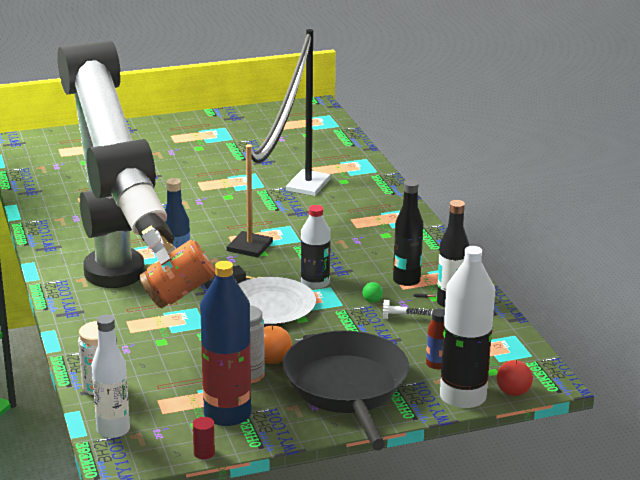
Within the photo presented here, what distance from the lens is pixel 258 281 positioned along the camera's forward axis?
2985 millimetres

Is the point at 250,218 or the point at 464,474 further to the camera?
the point at 464,474

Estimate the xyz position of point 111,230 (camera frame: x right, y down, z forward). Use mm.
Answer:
(-437, -20, 2935)

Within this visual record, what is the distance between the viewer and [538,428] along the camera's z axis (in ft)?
11.72

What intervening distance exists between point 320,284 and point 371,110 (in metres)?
2.48

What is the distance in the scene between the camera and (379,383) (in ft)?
8.76

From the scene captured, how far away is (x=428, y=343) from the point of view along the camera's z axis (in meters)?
2.71

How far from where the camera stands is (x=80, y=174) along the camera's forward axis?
11.385ft

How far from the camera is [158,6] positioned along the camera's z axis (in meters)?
6.43

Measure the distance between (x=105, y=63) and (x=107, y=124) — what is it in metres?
0.22

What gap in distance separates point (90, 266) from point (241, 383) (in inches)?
24.49

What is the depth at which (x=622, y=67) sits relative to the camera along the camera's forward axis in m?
5.82

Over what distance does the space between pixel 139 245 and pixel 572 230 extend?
6.052 feet

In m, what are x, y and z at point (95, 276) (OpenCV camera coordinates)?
(-0.476, 0.077, 2.973)

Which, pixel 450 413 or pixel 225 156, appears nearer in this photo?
pixel 450 413

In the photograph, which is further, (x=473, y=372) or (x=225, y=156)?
(x=225, y=156)

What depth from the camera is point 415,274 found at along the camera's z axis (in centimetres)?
299.6
